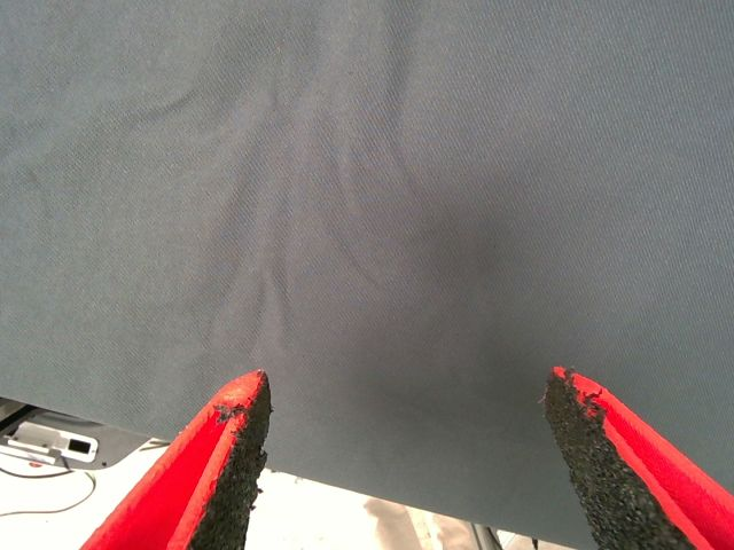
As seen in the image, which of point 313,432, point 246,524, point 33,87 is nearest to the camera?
point 246,524

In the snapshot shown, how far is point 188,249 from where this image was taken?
0.163 meters

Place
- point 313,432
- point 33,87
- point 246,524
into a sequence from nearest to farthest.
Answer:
1. point 246,524
2. point 33,87
3. point 313,432

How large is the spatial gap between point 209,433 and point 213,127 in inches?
4.38

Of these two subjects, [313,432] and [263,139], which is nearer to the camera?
[263,139]

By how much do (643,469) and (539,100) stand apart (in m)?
0.127

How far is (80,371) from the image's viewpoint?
0.580 feet

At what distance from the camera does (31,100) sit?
0.470ft

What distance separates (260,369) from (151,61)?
0.118 meters

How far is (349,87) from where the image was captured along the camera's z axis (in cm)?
14.8

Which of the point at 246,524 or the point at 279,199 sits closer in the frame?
the point at 246,524

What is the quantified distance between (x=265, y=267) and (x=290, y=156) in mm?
42

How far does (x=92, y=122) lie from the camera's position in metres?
0.146

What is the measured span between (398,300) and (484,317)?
36 mm

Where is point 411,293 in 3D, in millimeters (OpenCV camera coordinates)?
(17, 4, 175)

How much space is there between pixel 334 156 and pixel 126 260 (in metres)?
0.086

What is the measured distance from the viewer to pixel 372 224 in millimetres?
165

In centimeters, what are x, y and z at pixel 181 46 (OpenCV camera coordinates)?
(-6.0, -7.6, 14.1)

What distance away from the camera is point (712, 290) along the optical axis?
0.183 meters

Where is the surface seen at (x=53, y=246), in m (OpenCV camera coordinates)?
(-0.115, -0.013, 0.160)

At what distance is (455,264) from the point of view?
0.172 meters

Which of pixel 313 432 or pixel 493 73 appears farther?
pixel 313 432

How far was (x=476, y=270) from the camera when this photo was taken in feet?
0.570
